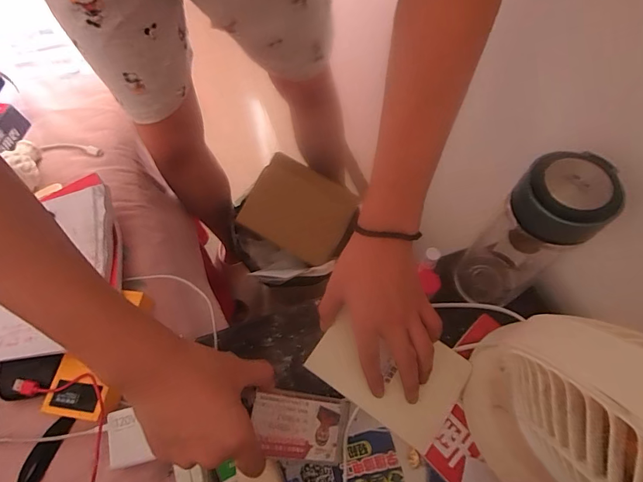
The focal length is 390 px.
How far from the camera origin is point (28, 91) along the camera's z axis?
65.2cm

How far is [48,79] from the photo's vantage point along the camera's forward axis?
66.9 centimetres

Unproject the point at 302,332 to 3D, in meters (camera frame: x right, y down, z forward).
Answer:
(-0.023, 0.111, 0.466)

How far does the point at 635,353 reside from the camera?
15.8 centimetres

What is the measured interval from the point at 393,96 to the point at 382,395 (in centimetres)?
27.5

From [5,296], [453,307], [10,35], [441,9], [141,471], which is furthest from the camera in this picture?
[10,35]

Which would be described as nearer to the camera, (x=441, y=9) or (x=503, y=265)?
(x=441, y=9)

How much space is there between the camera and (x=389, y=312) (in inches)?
13.70

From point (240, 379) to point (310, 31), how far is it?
46.6cm

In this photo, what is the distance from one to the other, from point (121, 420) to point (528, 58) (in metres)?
0.573

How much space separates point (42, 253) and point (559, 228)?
1.219ft

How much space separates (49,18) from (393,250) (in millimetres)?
1662

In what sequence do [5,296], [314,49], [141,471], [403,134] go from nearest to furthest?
[5,296] < [403,134] < [141,471] < [314,49]

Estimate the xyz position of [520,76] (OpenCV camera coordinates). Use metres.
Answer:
(0.217, -0.179, 0.444)

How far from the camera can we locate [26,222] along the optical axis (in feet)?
0.786

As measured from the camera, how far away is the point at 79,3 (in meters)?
0.407

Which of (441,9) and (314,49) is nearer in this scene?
(441,9)

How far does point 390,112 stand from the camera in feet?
1.059

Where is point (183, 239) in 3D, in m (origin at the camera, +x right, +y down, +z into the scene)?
(-0.226, -0.002, 0.625)

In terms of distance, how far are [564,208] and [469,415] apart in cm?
22.1

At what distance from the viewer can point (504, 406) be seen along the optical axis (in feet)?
1.252

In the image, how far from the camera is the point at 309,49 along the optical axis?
0.562 metres
